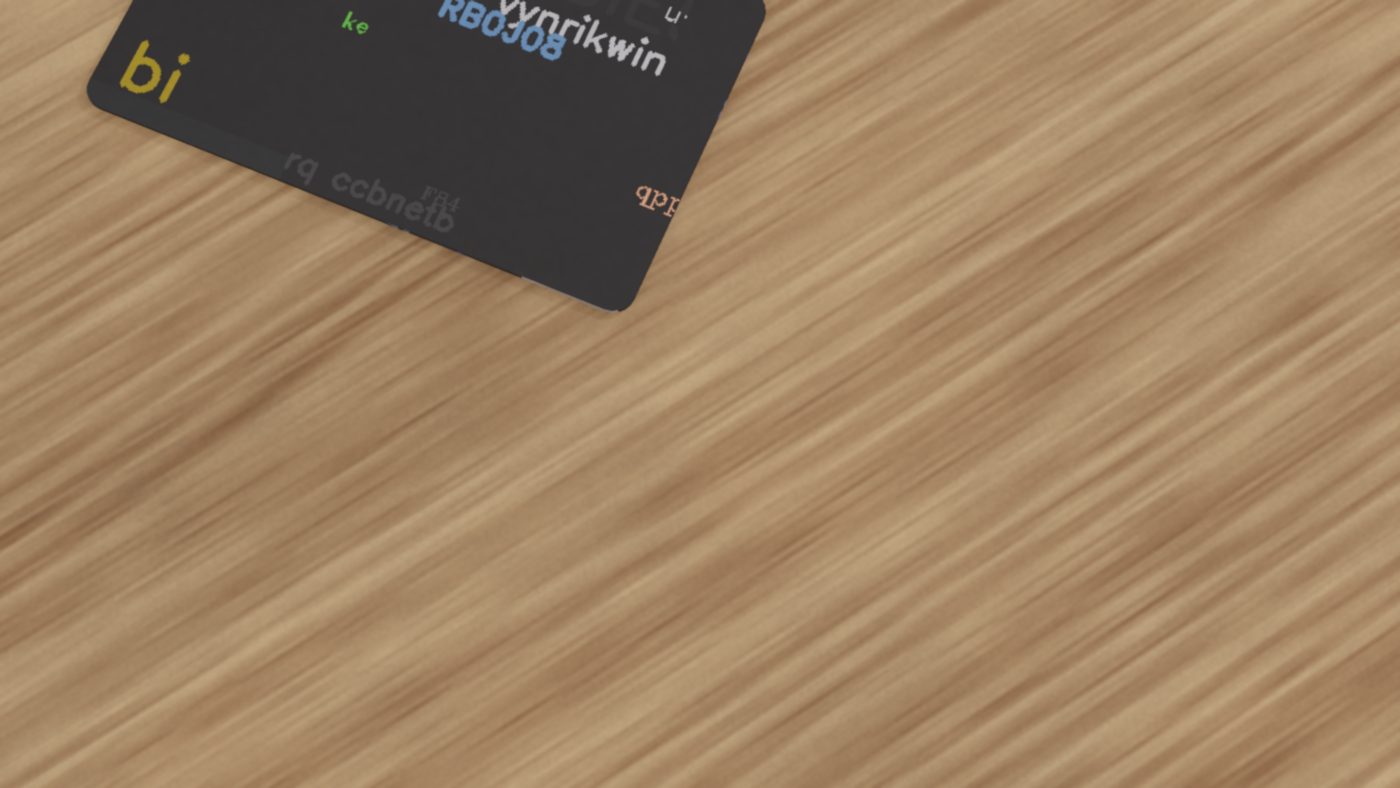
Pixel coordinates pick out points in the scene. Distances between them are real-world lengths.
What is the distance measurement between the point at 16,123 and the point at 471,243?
6.9 cm

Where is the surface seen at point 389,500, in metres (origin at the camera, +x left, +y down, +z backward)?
(0.043, 0.015, -0.372)

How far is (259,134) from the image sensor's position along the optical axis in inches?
15.32

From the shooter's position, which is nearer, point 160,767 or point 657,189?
point 160,767

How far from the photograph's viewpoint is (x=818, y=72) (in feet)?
1.291

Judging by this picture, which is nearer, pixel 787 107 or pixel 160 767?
pixel 160 767

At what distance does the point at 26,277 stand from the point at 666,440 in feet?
0.307

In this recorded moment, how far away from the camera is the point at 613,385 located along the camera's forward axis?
378mm

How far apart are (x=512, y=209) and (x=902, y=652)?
84mm

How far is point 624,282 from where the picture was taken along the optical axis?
38.2cm

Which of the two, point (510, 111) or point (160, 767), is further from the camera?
point (510, 111)

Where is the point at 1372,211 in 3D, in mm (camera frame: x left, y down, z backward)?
(-96, -26, -386)

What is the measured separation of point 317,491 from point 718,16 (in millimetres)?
91

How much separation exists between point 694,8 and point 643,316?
4.8 centimetres

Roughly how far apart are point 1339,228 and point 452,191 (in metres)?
0.126

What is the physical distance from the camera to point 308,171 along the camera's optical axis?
387 millimetres

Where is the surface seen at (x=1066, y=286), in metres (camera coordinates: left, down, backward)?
(-0.052, -0.015, -0.383)

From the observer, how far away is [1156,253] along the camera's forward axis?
15.13 inches

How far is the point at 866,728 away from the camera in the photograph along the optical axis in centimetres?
36.2

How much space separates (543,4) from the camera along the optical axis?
396mm

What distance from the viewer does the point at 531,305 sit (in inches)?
15.02
